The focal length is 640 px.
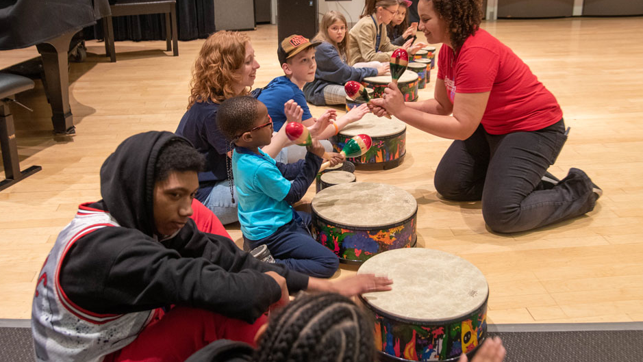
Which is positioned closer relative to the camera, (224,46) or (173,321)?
(173,321)

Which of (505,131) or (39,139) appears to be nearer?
(505,131)

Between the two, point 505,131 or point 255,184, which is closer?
point 255,184

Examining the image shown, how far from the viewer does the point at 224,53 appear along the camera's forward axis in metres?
2.97

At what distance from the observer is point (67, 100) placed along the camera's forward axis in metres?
4.45

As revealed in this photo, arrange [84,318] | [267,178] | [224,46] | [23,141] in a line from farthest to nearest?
1. [23,141]
2. [224,46]
3. [267,178]
4. [84,318]

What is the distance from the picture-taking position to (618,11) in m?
9.20

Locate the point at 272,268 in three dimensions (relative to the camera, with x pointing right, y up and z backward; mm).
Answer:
(-138, -250, -1847)

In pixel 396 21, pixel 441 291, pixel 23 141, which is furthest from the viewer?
pixel 396 21

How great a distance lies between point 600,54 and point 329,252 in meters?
5.32

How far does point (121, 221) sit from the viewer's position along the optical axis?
1562mm

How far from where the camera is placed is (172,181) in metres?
1.56

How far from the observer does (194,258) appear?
1710mm

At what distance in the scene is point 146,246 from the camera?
1.50 metres

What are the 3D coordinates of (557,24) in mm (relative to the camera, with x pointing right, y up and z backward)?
(3213, 2129, -8660)

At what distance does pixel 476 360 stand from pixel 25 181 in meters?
3.15

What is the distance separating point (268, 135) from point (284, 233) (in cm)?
43

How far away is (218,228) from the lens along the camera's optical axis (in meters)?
2.27

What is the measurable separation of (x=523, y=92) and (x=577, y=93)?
2566 millimetres

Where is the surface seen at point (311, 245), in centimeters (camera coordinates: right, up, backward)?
(-4, -26, -263)

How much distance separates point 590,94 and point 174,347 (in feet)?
15.3

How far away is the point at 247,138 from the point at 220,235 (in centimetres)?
58

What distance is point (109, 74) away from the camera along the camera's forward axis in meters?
6.26
